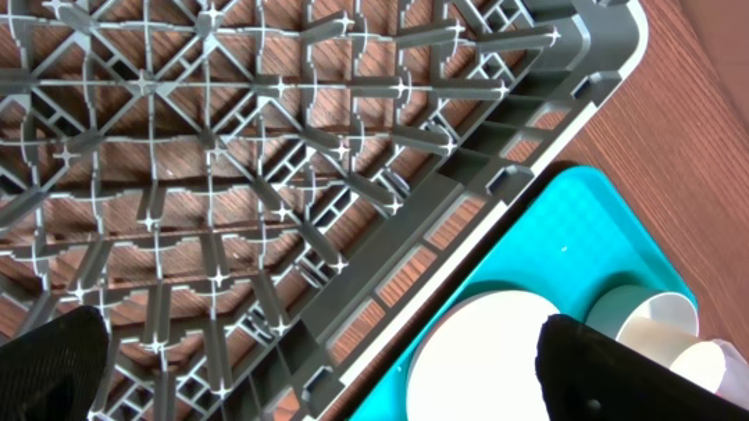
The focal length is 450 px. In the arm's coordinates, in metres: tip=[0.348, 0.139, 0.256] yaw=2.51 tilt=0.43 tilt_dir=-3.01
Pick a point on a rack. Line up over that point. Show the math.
Rack: pixel (225, 129)
Going straight down, the gripper lands at: (214, 161)
Offset right in the image ~ 0.009 m
Offset up in the image ~ 0.024 m
Image right, in the arm's axes = (cos(yaw), sin(yaw)) = (cos(2.51), sin(2.51)) = (-0.807, 0.590)
Image up, in the arm's axes = (-sin(yaw), cos(yaw)) = (-0.590, -0.807)
Move = offset right * image right + offset up * image up = 0.009 * (-0.807, 0.590) + 0.024 * (-0.590, -0.807) = (-0.021, -0.014) m
Target = tip + move = (0.348, 0.139) + (-0.021, -0.014) = (0.327, 0.125) m
Distance to move = sqrt((-0.021)**2 + (-0.014)**2) = 0.025 m
Lined up before moving (within 0.02 m)? 0.025 >= 0.02, so no
